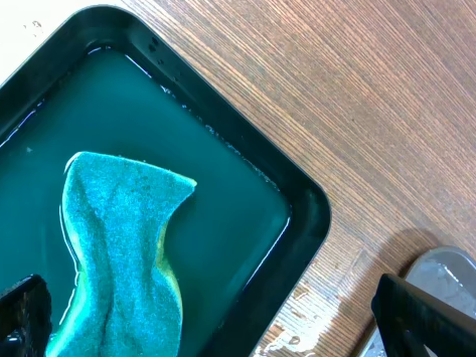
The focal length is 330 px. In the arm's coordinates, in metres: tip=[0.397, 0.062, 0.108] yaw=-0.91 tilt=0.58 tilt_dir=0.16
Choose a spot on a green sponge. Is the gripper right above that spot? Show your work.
Green sponge: at (124, 195)
Going straight down, the gripper lands at: (162, 245)
Offset right in the picture ≈ -0.021 m
Offset up in the picture ≈ 0.027 m
Picture right, in the arm's axes = (cos(yaw), sin(yaw)) = (cos(-0.91), sin(-0.91)) = (0.614, -0.790)
Picture up, in the arm's axes = (-sin(yaw), cos(yaw)) = (0.790, 0.614)
Move = offset right × picture right + offset up × picture up = -0.021 × (0.614, -0.790) + 0.027 × (0.790, 0.614) = (0.008, 0.033) m
New position = tip + move = (0.397, 0.062) + (0.008, 0.033) = (0.405, 0.095) m
Distance to move = √(0.008² + 0.033²) = 0.034 m
Lined up (within 0.02 m)? 0.034 ≥ 0.02, so no
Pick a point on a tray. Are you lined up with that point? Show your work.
Tray: at (104, 29)
Going straight down, the gripper lands at: (162, 245)
Offset right in the picture ≈ -0.035 m
Offset up in the picture ≈ 0.120 m
Picture right, in the arm's axes = (cos(yaw), sin(yaw)) = (cos(-0.91), sin(-0.91)) = (0.614, -0.790)
Picture up, in the arm's axes = (-sin(yaw), cos(yaw)) = (0.790, 0.614)
Move = offset right × picture right + offset up × picture up = -0.035 × (0.614, -0.790) + 0.120 × (0.790, 0.614) = (0.073, 0.101) m
New position = tip + move = (0.397, 0.062) + (0.073, 0.101) = (0.470, 0.163) m
Distance to move = √(0.073² + 0.101²) = 0.125 m
Lined up (within 0.02 m)? 0.125 ≥ 0.02, so no
